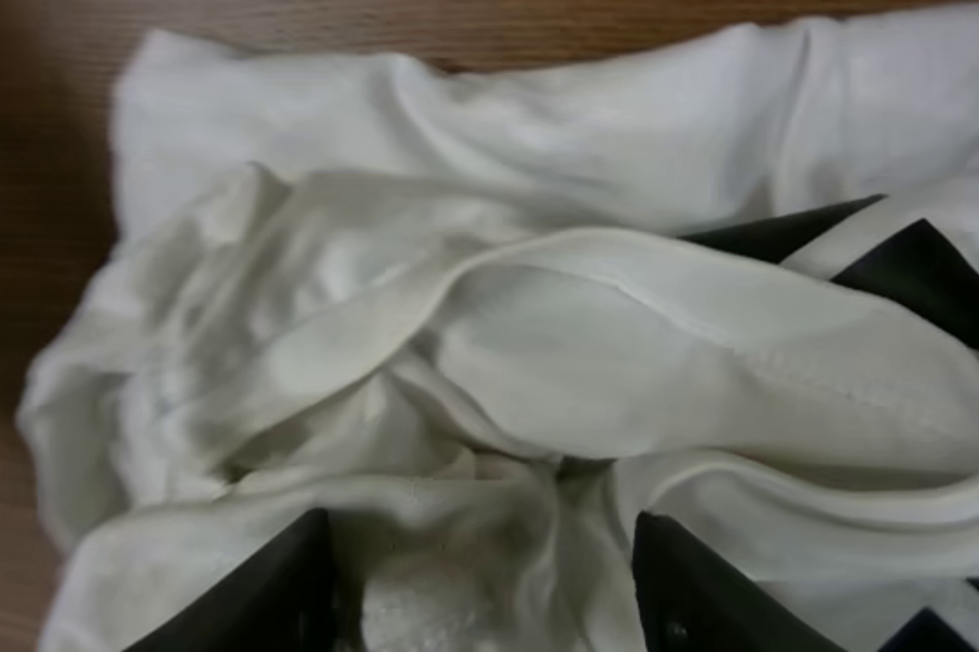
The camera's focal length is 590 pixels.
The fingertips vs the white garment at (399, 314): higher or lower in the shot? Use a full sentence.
In the shot, the fingertips appear lower than the white garment at (399, 314).

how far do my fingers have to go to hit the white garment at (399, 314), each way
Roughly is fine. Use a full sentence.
Relative to the jaws and in their own frame, the white garment at (399, 314) is 2 cm left, 3 cm up and 2 cm forward.

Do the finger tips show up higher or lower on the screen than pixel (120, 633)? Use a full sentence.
In the image, the finger tips appear higher than pixel (120, 633).

